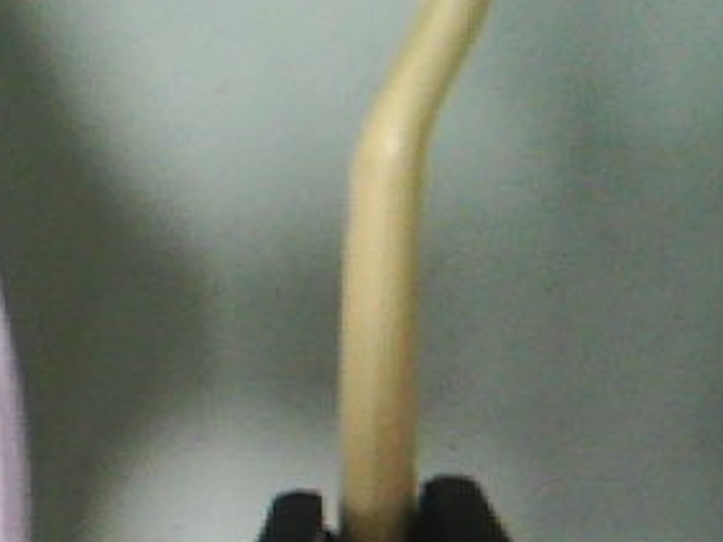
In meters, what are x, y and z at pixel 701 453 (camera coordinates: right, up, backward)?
(0.045, -0.024, -0.166)

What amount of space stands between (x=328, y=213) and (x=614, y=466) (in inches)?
1.98

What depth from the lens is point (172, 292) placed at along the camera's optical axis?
16.5cm

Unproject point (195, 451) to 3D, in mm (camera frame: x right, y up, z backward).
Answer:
(-22, -24, -167)

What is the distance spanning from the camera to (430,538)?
0.103 meters

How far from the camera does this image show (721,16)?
160 mm

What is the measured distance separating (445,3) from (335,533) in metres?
0.051

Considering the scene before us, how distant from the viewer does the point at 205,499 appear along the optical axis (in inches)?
6.62

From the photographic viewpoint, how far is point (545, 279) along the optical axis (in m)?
0.164

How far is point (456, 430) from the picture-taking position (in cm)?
16.6

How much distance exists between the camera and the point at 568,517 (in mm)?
168

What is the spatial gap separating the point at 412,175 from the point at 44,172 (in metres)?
0.063

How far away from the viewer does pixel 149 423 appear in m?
0.167

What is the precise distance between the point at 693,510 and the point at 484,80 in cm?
6.3

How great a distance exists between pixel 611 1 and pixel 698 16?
11 millimetres

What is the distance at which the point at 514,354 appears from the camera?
0.165m

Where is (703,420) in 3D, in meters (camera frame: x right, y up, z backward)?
(0.045, -0.020, -0.166)

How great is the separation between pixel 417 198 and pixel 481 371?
50 millimetres
